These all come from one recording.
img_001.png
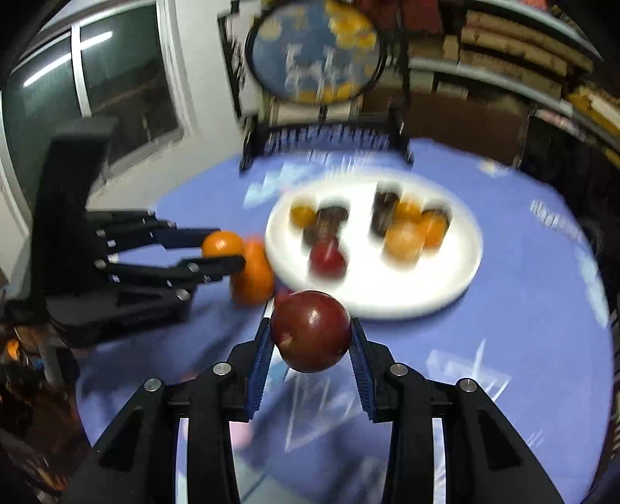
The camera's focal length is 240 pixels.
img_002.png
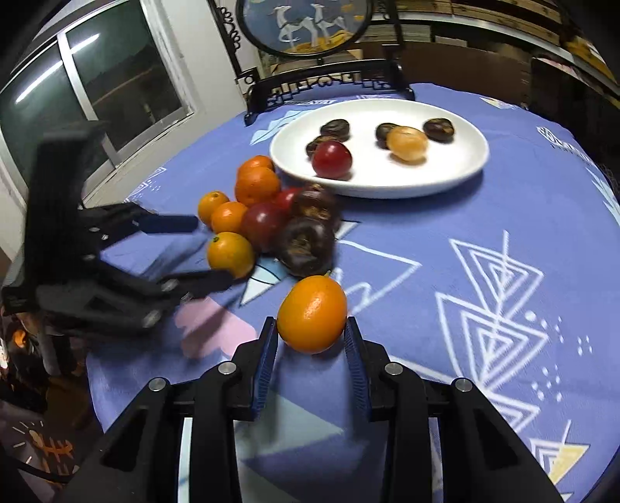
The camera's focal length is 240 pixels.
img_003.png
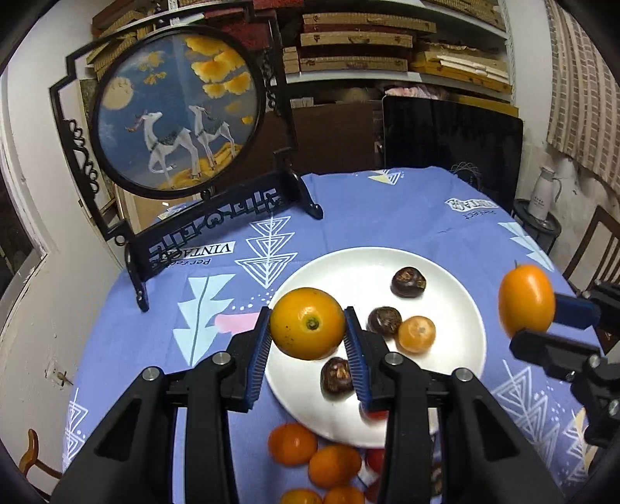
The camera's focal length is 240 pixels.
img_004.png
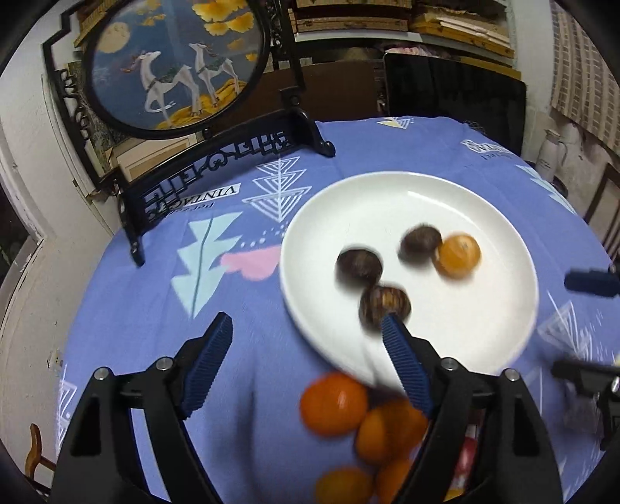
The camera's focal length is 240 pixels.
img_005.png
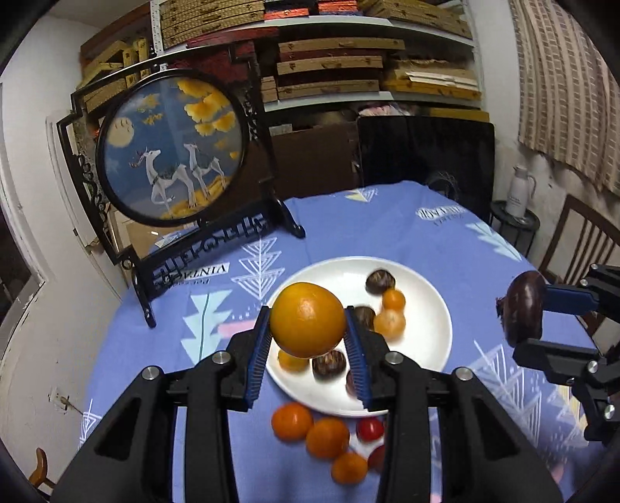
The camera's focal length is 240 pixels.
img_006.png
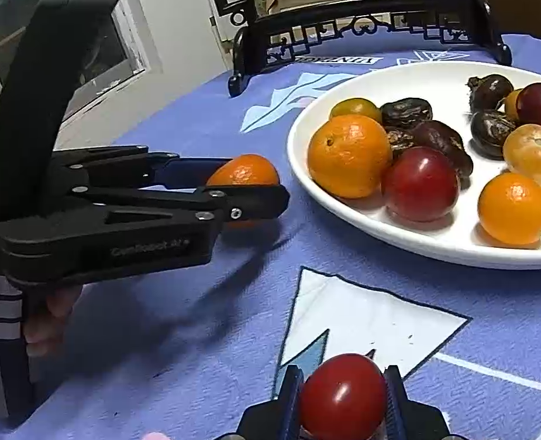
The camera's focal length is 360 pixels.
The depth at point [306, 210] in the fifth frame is 63.6 centimetres.
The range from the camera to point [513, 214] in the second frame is 15.8 centimetres.
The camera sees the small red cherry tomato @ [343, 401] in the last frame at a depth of 9.2 centimetres.
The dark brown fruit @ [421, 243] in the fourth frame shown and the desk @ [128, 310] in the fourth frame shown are 34.4 centimetres apart.
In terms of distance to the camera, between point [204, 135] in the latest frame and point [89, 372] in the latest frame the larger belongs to point [204, 135] in the latest frame.
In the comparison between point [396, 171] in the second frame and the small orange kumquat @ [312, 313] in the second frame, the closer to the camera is the small orange kumquat @ [312, 313] in the second frame.
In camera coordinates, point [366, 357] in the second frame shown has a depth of 8.3 centimetres.
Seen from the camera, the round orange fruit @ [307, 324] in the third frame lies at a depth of 9.6 centimetres.
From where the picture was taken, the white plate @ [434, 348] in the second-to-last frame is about 25.3 centimetres away.
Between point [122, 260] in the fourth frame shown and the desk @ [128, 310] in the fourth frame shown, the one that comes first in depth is the desk @ [128, 310] in the fourth frame shown.
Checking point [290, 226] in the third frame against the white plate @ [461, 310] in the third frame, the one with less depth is the white plate @ [461, 310] in the third frame.
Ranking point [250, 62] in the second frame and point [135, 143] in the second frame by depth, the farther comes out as point [250, 62] in the second frame.
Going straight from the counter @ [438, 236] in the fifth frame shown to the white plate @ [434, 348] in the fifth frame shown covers 27.8 centimetres.
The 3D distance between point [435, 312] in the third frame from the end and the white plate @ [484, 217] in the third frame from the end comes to 14.3 centimetres.
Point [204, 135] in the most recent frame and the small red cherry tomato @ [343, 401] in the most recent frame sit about 35.0 centimetres from each other.
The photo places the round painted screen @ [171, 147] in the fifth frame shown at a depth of 35.0 centimetres.
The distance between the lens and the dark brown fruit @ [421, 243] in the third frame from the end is 20.2 centimetres.
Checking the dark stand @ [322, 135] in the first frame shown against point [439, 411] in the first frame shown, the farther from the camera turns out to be the dark stand @ [322, 135] in the first frame shown.
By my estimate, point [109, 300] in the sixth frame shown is 22.4 centimetres from the camera.
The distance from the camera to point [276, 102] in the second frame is 49.5 centimetres.
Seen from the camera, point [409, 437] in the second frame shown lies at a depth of 4.5 centimetres.
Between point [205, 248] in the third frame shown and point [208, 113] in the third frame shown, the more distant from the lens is point [205, 248] in the third frame shown.
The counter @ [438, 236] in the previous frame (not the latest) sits 45.0 centimetres from the camera.
